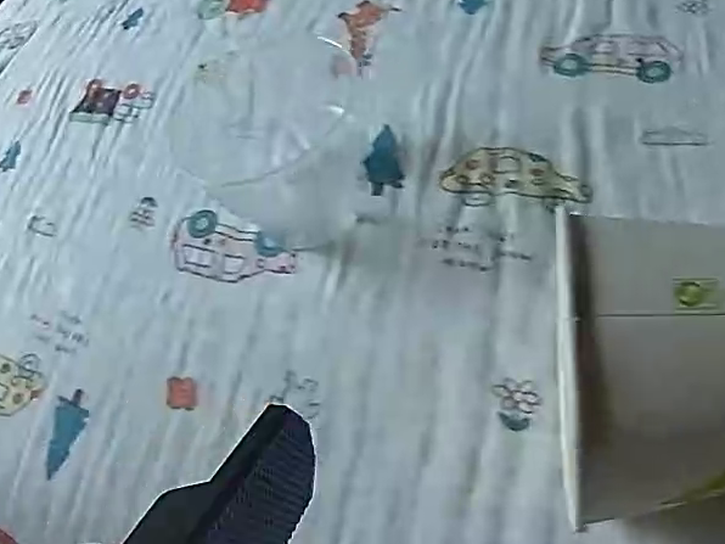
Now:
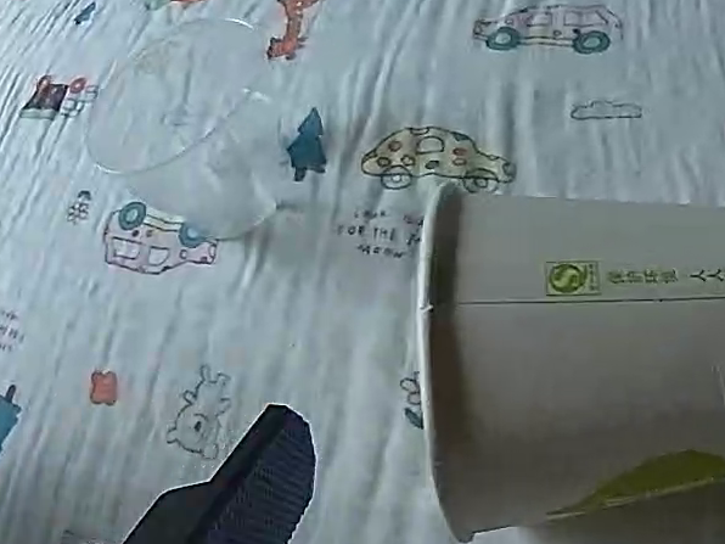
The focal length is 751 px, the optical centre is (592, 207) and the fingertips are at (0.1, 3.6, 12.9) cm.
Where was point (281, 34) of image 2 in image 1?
[346, 51]
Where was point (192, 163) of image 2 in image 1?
[264, 174]
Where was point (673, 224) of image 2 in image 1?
out of view
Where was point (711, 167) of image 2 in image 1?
out of view
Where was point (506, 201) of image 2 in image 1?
[615, 222]
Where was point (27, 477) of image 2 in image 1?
[99, 482]
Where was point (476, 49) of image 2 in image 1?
[544, 74]
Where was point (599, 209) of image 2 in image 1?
[703, 232]
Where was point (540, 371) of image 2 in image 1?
[669, 377]
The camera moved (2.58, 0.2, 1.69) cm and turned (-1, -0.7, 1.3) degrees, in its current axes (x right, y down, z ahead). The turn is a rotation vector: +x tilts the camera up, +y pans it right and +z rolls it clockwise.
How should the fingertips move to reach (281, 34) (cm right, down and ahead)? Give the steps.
Same point in image 1: (346, 51)
Lens distortion: too large to triangulate
Depth by eye: about 28.2 cm
Right of the camera: about -12.7 cm
Down from the camera: about -7.0 cm
From the fingertips = (right, down, depth) - fingertips = (-12.7, -7.0, 28.2) - (0.1, 3.6, 12.9) = (-12.8, -10.6, 15.3) cm
Between the fingers? no
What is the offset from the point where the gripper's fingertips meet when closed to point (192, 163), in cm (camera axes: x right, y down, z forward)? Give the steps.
Same point in image 1: (264, 174)
Lens distortion: too large to triangulate
Depth by eye: about 21.0 cm
Right of the camera: about -12.5 cm
Down from the camera: about -1.4 cm
From the fingertips = (right, down, depth) - fingertips = (-12.5, -1.4, 21.0) - (0.1, 3.6, 12.9) = (-12.6, -5.0, 8.1) cm
Between the fingers? no
